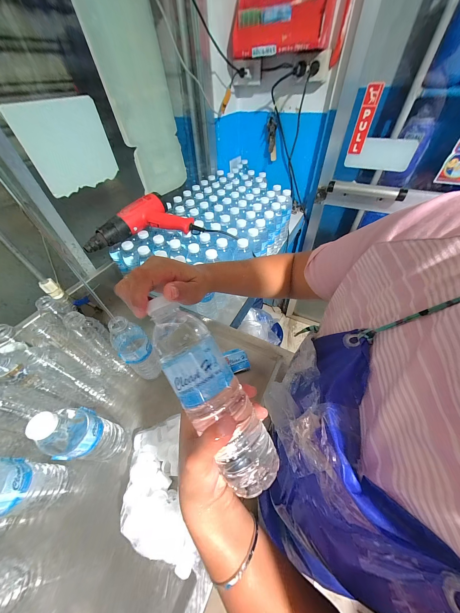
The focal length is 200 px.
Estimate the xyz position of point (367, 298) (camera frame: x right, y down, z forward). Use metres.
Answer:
(0.152, -0.009, 0.227)

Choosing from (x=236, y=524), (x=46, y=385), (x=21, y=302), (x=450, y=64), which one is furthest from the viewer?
(x=450, y=64)

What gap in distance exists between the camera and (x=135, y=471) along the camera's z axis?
36.5 centimetres

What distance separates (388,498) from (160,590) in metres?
0.380

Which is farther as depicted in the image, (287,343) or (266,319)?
(287,343)

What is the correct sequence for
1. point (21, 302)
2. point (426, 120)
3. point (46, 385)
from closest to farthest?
point (46, 385)
point (21, 302)
point (426, 120)

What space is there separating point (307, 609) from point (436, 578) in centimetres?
15.8

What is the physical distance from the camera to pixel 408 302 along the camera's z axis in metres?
0.183

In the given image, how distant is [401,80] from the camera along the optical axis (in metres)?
1.469

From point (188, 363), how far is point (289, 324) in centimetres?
151.8

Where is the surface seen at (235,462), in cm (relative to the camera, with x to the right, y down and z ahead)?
(0.5, 15.8, 20.6)

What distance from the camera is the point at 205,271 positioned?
10.88 inches

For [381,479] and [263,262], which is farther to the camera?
[263,262]

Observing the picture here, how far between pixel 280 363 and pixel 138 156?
762 mm

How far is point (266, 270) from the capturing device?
35.5 cm

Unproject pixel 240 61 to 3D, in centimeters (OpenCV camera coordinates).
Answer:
(4.0, -90.7, 75.7)

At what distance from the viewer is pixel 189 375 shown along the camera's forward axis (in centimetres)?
18.8

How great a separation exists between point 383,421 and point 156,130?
0.906 metres

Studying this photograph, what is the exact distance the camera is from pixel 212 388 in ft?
0.626

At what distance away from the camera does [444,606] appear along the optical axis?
0.358 feet

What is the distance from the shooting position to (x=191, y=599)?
290 mm

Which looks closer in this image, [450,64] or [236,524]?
[236,524]

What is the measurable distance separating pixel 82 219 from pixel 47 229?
0.084 m
